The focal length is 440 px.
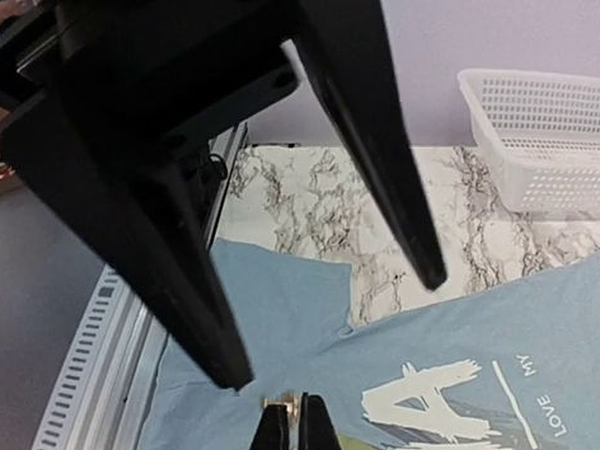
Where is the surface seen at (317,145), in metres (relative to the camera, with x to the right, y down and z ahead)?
(0.029, -0.132, 0.724)

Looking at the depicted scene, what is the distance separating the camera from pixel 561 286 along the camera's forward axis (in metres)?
0.439

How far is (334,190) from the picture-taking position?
0.588 metres

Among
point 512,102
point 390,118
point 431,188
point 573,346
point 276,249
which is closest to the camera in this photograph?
point 390,118

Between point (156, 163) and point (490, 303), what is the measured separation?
1.345 ft

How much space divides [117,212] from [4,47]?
5.8 cm

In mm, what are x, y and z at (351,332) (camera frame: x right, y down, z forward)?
(51, 105, 418)

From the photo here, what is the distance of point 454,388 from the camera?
371mm

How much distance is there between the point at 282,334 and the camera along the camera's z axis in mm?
428

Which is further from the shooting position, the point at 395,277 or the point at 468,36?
the point at 468,36

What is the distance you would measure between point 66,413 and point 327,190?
0.421 metres

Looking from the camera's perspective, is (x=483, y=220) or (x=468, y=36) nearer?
(x=483, y=220)

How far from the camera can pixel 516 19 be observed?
0.563 meters

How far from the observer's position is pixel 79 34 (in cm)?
8.0

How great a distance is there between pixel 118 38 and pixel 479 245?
1.616 ft

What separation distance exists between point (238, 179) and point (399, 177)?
54.3 cm

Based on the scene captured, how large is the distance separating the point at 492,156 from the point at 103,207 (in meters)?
0.526

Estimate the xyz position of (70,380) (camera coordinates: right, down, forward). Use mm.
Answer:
(-235, 165, 392)

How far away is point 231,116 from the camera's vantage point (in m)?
0.133

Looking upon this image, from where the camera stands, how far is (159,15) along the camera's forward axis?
3.21 inches

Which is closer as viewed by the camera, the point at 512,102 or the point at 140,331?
the point at 140,331

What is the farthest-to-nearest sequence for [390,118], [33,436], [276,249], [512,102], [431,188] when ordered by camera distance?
[512,102] → [431,188] → [276,249] → [33,436] → [390,118]

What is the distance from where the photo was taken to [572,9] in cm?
53.7
